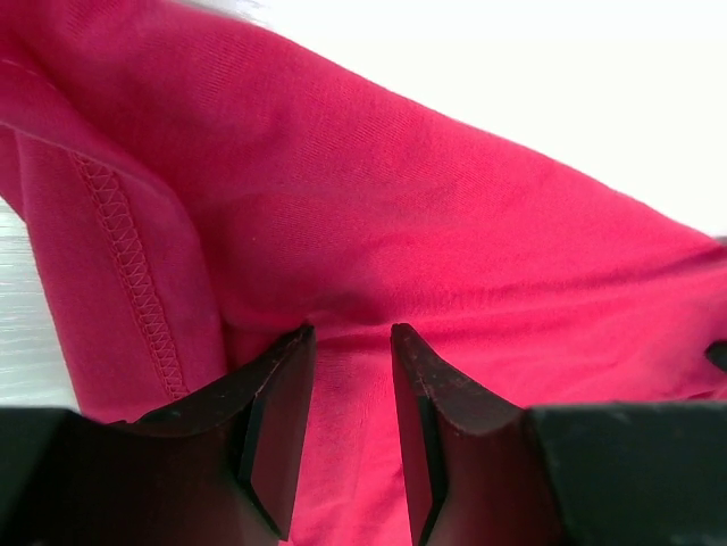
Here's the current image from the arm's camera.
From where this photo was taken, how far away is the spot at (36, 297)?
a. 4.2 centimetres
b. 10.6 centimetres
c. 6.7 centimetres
b

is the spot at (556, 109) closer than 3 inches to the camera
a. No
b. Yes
a

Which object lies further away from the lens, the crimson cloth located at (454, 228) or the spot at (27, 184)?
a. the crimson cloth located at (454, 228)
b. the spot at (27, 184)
a

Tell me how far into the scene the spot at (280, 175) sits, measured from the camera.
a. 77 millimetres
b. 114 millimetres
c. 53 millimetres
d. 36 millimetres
b

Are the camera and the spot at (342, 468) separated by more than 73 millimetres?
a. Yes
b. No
a

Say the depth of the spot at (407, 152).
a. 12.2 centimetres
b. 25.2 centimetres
a

